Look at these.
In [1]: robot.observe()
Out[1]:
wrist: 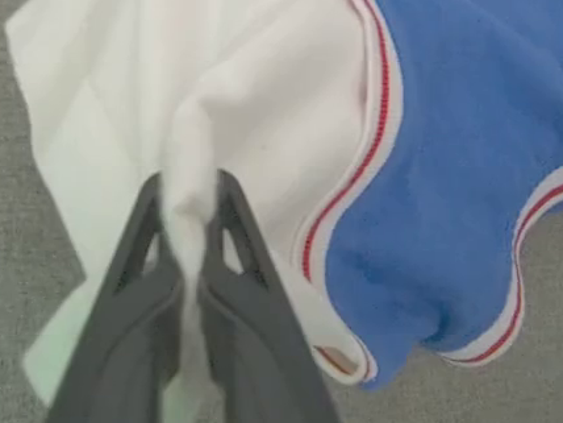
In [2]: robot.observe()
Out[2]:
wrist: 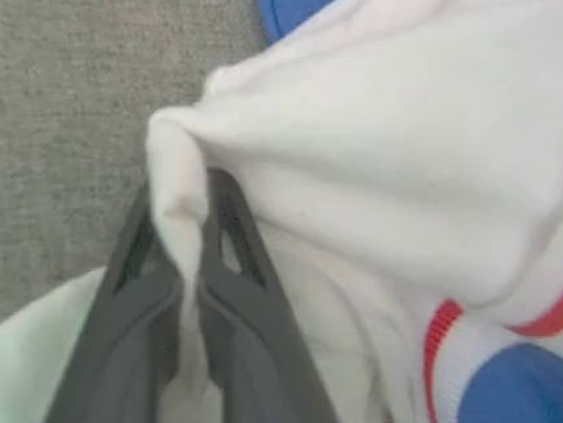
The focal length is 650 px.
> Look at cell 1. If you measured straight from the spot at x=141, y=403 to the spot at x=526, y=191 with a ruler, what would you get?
Looks like 18.6 cm.
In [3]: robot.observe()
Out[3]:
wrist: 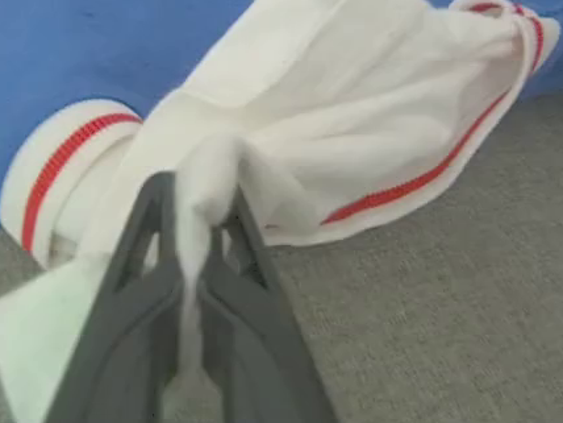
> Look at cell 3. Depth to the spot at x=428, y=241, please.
It's about 20.3 cm away.
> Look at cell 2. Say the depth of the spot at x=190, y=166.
About 9.0 cm.
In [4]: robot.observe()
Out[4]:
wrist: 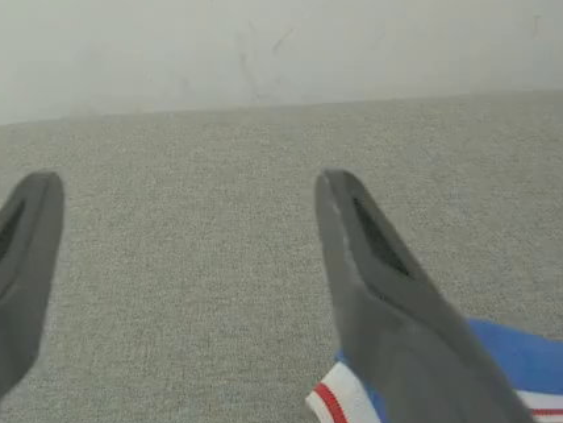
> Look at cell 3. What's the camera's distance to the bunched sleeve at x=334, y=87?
12.6 cm from the camera.
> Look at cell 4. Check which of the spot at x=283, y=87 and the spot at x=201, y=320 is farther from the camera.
The spot at x=283, y=87 lies farther out.
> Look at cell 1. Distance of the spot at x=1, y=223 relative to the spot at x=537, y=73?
About 17.8 cm, straight-line.
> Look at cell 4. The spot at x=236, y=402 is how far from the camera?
It's roughly 26.4 cm from the lens.
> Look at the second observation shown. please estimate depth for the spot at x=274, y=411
It's roughly 6.7 cm from the lens.
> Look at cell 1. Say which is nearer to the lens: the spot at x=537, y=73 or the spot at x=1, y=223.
the spot at x=1, y=223
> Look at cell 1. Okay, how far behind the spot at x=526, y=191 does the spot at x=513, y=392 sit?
About 4.1 cm.
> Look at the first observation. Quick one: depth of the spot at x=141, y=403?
I'd estimate 6.7 cm.
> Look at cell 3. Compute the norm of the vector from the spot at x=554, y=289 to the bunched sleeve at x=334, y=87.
About 11.4 cm apart.
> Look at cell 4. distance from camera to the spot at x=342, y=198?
About 9.8 cm.
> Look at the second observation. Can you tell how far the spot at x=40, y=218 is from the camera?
I'd estimate 9.6 cm.
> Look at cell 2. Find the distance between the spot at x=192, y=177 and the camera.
The spot at x=192, y=177 sits about 8.8 cm away.
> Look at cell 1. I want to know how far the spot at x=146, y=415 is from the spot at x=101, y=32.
Close to 8.8 cm.
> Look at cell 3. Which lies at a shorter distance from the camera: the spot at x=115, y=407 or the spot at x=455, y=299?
The closer one is the spot at x=115, y=407.
